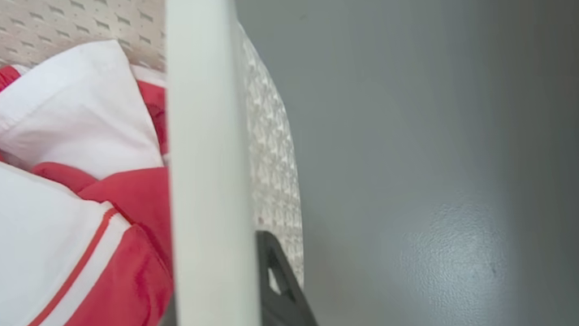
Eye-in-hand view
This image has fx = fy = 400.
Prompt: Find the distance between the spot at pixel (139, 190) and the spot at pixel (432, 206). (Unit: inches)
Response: 5.9 inches

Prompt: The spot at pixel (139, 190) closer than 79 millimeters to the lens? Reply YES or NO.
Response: NO

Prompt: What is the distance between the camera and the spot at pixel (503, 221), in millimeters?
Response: 216 millimeters

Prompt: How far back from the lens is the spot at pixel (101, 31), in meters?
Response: 0.182 meters

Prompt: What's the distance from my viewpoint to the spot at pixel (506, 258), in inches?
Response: 8.4 inches

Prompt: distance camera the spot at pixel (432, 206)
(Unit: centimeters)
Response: 21.8 centimeters

